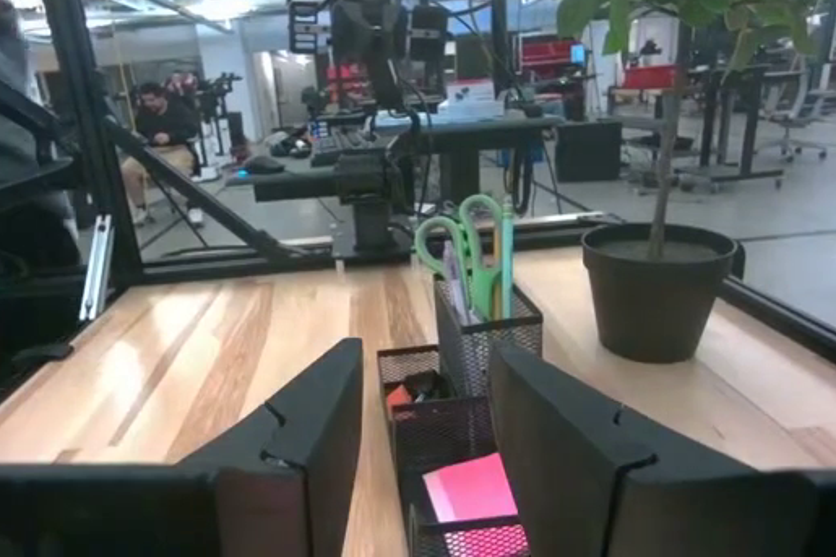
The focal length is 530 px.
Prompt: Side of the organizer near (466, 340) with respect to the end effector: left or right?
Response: right

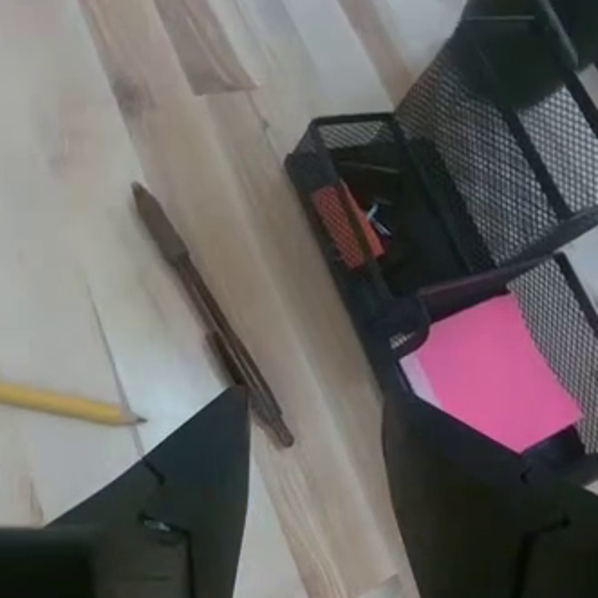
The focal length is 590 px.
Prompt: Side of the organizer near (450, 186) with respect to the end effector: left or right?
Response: right

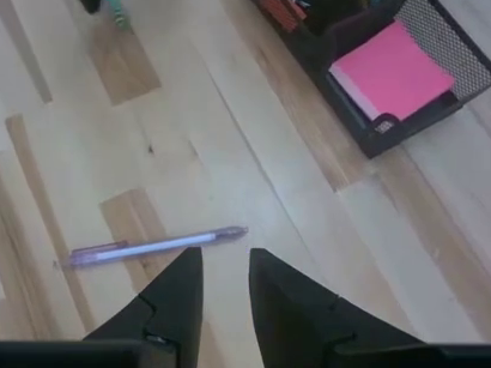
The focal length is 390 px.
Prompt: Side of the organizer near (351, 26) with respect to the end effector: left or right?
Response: right

